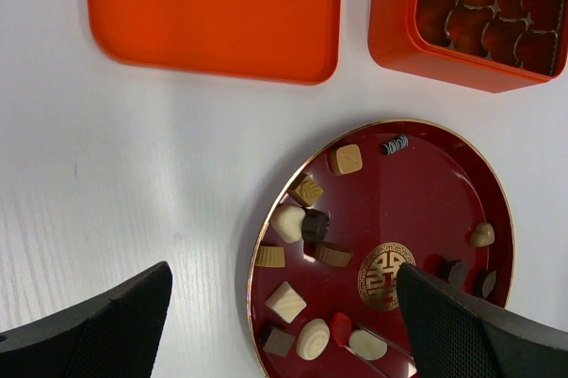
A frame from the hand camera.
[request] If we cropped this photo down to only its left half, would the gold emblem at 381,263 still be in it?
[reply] No.
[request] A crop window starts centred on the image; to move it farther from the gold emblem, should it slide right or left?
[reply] Left.
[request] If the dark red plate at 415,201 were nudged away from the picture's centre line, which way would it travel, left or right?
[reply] Right.
